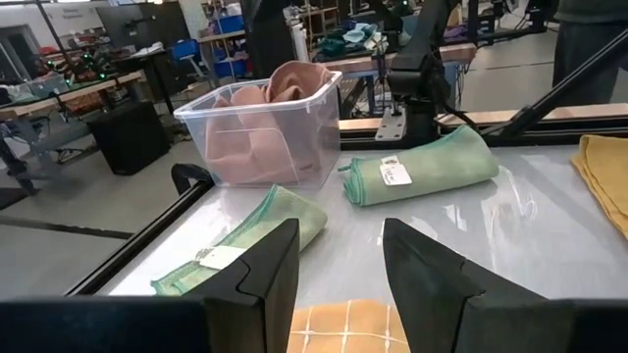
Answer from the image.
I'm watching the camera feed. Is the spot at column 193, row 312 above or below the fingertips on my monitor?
below
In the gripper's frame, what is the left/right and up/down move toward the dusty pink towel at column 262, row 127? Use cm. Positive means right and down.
(-9.3, 3.6)
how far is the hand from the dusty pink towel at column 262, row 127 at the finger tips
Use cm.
39.7
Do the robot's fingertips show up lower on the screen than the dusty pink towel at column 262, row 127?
yes
